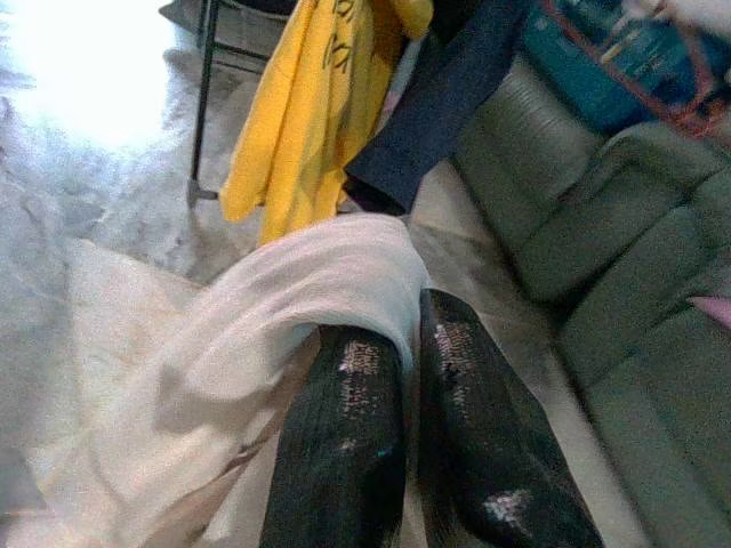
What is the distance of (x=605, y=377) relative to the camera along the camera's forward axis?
93.2 centimetres

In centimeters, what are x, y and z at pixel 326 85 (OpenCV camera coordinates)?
(-3.8, -16.8, 40.9)

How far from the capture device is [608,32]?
0.99m

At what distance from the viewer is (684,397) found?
0.79 m

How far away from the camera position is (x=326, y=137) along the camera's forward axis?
0.44 m

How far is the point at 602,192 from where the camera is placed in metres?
1.01

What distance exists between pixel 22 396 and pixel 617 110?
121.2 cm

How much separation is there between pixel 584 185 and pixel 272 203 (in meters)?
0.83

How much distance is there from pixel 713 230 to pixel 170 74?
4.148 ft

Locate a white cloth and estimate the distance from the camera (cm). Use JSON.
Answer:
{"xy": [263, 343], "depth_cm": 9.1}

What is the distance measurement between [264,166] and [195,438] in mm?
360

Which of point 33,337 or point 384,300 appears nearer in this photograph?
point 384,300

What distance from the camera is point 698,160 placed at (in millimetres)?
865

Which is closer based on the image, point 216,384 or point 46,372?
point 216,384

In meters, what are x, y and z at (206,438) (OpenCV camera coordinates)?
(-0.040, 0.040, 0.112)

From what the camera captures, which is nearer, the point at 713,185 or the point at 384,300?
the point at 384,300

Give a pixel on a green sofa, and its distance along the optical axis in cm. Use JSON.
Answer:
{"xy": [618, 297], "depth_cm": 93.4}

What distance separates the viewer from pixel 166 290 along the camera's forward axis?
2.668 ft

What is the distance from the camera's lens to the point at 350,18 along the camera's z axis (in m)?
0.40
